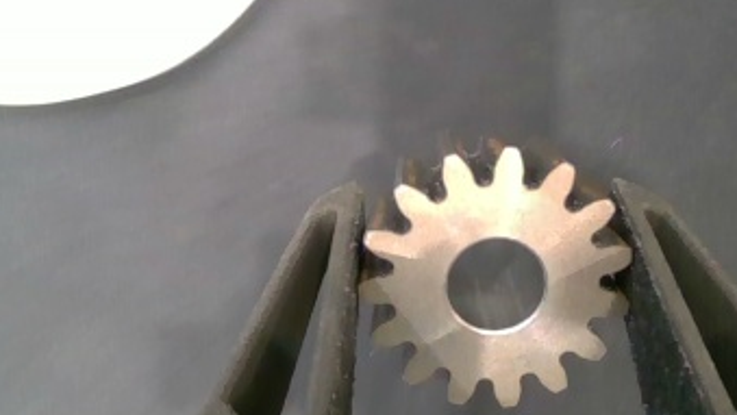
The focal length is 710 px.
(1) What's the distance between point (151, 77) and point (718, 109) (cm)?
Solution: roughly 13.0 cm
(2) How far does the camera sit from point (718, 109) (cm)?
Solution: roughly 15.9 cm
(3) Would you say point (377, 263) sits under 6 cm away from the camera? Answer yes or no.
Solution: no
